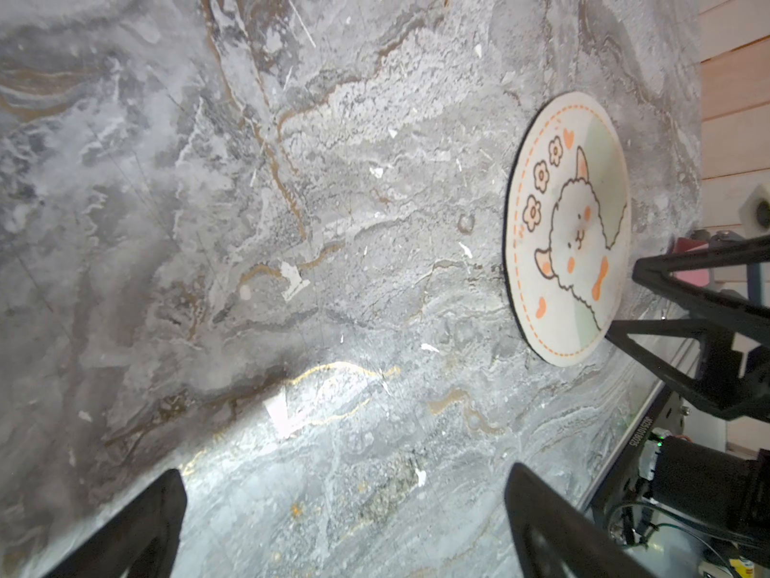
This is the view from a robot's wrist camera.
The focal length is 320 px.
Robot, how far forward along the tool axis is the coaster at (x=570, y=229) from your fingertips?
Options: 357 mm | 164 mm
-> 164 mm
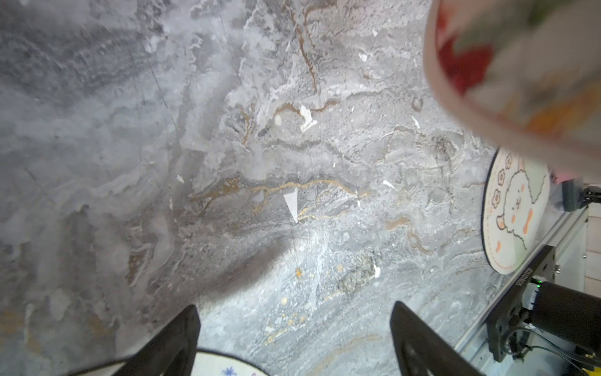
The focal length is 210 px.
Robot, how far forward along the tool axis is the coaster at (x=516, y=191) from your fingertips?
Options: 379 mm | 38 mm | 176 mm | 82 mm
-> 176 mm
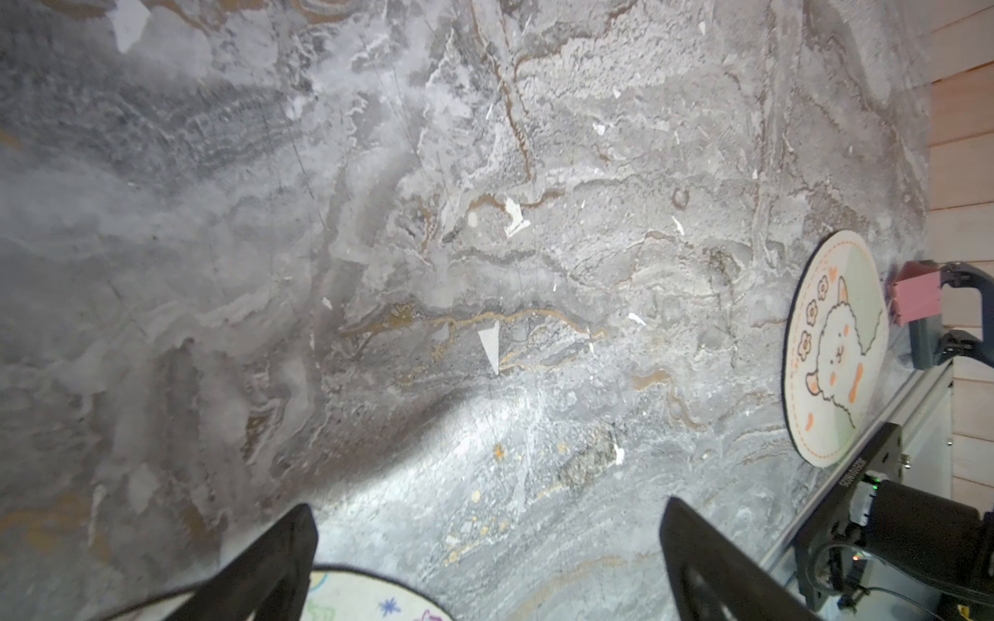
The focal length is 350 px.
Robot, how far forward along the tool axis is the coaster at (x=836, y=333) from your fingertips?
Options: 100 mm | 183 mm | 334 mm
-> 183 mm
